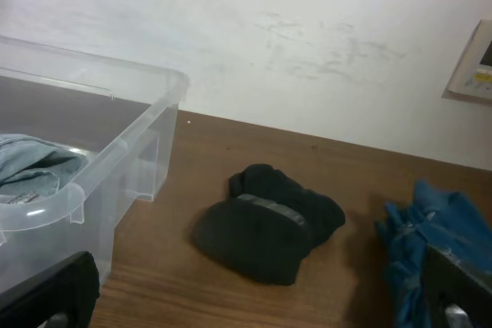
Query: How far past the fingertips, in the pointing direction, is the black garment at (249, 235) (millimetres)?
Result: 167 millimetres
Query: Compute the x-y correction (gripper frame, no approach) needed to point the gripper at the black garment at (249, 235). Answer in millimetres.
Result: right 3 millimetres / down 123 millimetres
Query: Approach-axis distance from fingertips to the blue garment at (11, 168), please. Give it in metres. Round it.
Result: 0.22 metres
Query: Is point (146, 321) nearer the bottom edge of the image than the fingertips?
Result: yes
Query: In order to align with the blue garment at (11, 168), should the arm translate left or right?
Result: left
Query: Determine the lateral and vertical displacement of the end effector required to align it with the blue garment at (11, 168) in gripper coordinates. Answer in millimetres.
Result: left 256 millimetres / down 82 millimetres
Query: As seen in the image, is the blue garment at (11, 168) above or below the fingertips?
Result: above
